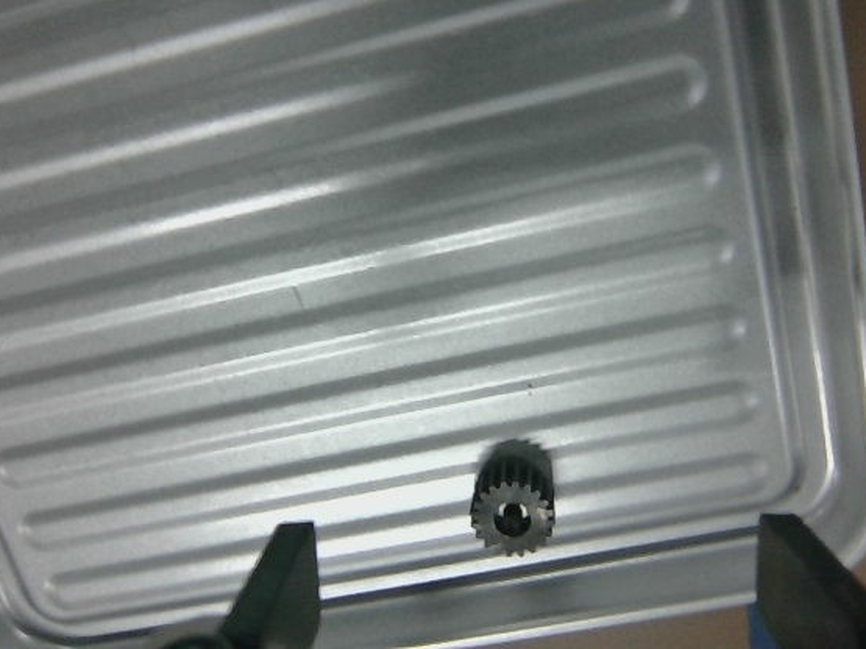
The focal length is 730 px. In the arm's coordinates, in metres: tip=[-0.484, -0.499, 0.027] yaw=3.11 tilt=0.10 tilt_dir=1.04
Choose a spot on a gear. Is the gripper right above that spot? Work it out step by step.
Gear: pixel (512, 509)
Going straight down, the gripper lands at: (530, 489)
Offset right in the image ≈ -0.005 m
Offset up in the image ≈ -0.007 m
Image right, in the arm's axes = (cos(yaw), sin(yaw)) = (cos(3.11), sin(3.11)) = (-1.000, 0.032)
Image up, in the arm's axes = (-sin(yaw), cos(yaw)) = (-0.032, -1.000)
Move = offset right · image right + offset up · image up = -0.005 · (-1.000, 0.032) + (-0.007) · (-0.032, -1.000) = (0.005, 0.007) m
Target = tip + move = (-0.484, -0.499) + (0.005, 0.007) = (-0.479, -0.492) m
Length of the move = √(0.005² + 0.007²) = 0.009 m
Lined up (within 0.02 m)? 0.009 < 0.02, so yes
